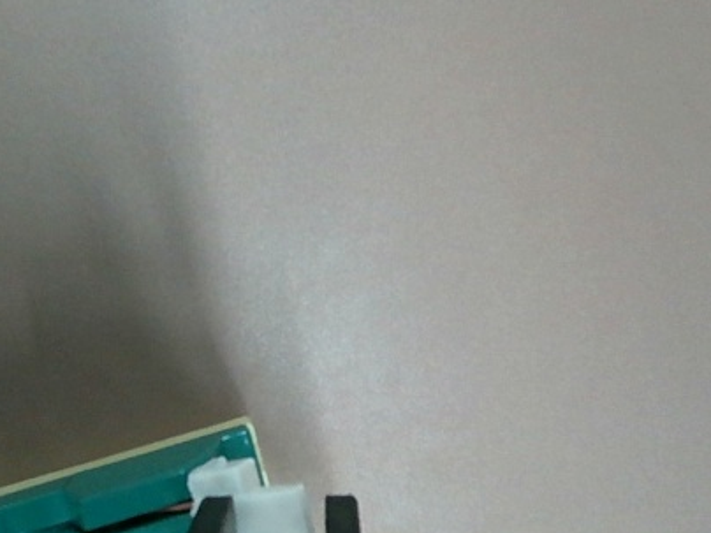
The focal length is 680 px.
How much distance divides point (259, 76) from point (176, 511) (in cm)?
13.7

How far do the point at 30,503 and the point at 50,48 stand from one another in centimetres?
13.6

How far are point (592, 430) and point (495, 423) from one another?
37 mm

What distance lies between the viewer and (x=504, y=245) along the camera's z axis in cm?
23.9

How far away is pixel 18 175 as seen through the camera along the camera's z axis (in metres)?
0.205

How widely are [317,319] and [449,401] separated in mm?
53

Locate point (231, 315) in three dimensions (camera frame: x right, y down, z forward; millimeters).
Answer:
(-40, 16, 217)

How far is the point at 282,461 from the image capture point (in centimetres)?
21.7

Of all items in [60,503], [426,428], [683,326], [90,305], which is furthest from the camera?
[683,326]

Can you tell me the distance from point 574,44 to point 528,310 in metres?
0.097

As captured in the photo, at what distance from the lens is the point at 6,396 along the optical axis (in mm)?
199

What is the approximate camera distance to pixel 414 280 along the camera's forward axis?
0.758 ft

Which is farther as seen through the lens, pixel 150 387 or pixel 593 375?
pixel 593 375

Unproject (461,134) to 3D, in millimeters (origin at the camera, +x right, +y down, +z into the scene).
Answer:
(36, -45, 238)

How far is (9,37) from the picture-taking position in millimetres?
207

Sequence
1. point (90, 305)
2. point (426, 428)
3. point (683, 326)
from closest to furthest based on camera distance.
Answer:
1. point (90, 305)
2. point (426, 428)
3. point (683, 326)

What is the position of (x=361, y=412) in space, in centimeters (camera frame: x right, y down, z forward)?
(0.2, 4.8, 22.4)

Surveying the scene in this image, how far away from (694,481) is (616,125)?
0.132 meters

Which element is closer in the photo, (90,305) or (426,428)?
(90,305)

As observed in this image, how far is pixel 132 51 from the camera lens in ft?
0.707

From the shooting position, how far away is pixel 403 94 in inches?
9.23

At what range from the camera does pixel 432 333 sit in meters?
0.231
